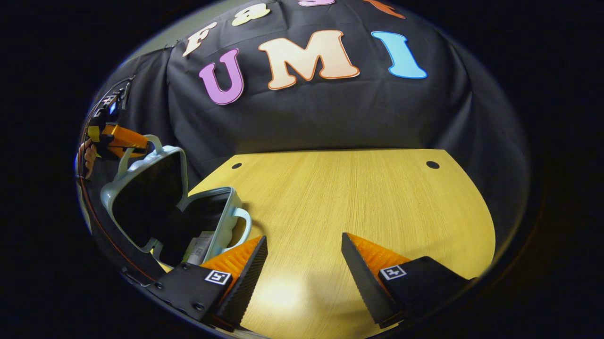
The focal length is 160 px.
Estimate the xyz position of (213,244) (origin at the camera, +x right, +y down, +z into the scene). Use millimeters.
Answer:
(-176, 159, 234)

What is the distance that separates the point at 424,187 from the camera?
0.361 meters

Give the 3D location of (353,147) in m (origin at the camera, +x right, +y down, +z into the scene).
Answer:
(0.228, -0.134, 0.646)

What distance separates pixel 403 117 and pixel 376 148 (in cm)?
20.9

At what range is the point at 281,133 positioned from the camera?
68.7 centimetres

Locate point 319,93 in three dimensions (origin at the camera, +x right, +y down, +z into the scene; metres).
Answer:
(0.069, -0.364, 0.531)

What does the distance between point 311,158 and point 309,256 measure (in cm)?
46.5

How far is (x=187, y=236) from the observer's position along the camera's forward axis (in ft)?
1.055

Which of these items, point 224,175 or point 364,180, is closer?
point 364,180

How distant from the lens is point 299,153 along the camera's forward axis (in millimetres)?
718

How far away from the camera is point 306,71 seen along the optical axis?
483mm

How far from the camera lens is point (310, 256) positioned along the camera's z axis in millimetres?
275

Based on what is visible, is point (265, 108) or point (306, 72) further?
point (265, 108)

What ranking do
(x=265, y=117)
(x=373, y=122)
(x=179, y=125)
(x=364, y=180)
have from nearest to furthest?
(x=364, y=180) < (x=373, y=122) < (x=265, y=117) < (x=179, y=125)

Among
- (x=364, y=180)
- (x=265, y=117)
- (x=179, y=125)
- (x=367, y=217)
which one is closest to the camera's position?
(x=367, y=217)

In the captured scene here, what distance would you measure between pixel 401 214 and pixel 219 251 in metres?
0.428

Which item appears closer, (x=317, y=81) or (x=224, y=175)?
(x=317, y=81)

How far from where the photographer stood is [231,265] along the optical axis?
8.3 cm

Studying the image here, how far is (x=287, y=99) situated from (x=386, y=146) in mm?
493

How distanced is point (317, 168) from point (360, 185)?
188 millimetres

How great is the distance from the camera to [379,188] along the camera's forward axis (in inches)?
16.27

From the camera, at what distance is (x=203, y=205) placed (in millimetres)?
422

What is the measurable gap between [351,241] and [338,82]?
604mm
